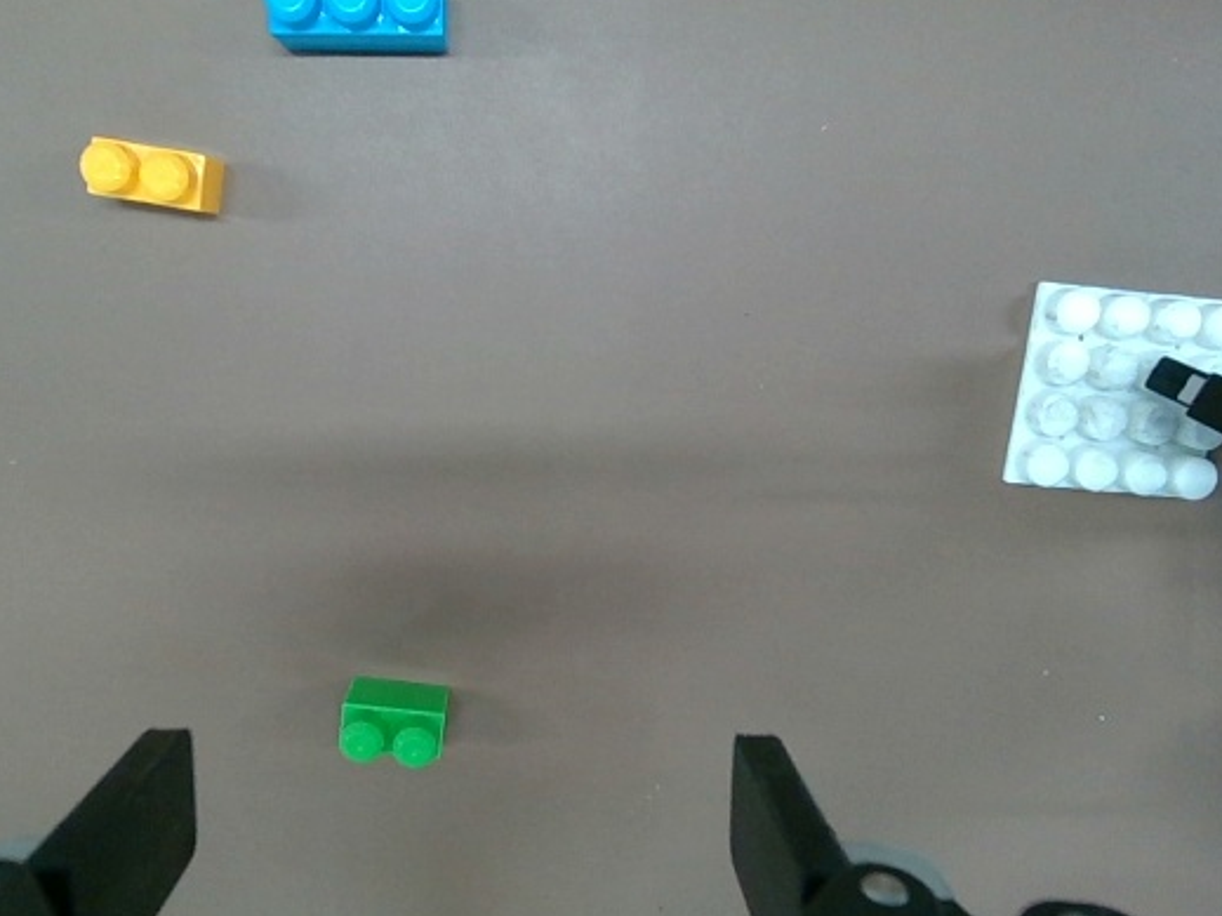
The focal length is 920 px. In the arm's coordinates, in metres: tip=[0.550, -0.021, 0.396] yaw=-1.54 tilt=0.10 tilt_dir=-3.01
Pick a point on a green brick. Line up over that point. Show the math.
Green brick: at (389, 717)
Where the gripper would land: (501, 387)
Gap right in the image: about -0.072 m
Gap up in the image: about -0.197 m
Image right, in the arm's axes = (cos(yaw), sin(yaw)) = (cos(-1.54), sin(-1.54)) = (0.031, -1.000)
Image up, in the arm's axes = (-sin(yaw), cos(yaw)) = (1.000, 0.031)
Move = gap right * image right + gap up * image up = -0.072 * (0.031, -1.000) + (-0.197) * (1.000, 0.031) = (-0.199, 0.066) m
New position = tip + move = (0.550, -0.021) + (-0.199, 0.066) = (0.351, 0.045) m
Length of the move = sqrt((-0.199)^2 + 0.066^2) = 0.210 m
Lined up before the move (within 0.02 m)? 0.210 >= 0.02, so no
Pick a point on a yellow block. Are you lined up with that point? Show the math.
Yellow block: at (158, 175)
Where the gripper would land: (501, 387)
Gap right in the image: about -0.179 m
Gap up in the image: about 0.127 m
Image right, in the arm's axes = (cos(yaw), sin(yaw)) = (cos(-1.54), sin(-1.54)) = (0.031, -1.000)
Image up, in the arm's axes = (-sin(yaw), cos(yaw)) = (1.000, 0.031)
Move = gap right * image right + gap up * image up = -0.179 * (0.031, -1.000) + 0.127 * (1.000, 0.031) = (0.121, 0.183) m
New position = tip + move = (0.550, -0.021) + (0.121, 0.183) = (0.671, 0.162) m
Length of the move = sqrt(0.121^2 + 0.183^2) = 0.219 m
Lined up (within 0.02 m)? 0.219 >= 0.02, so no
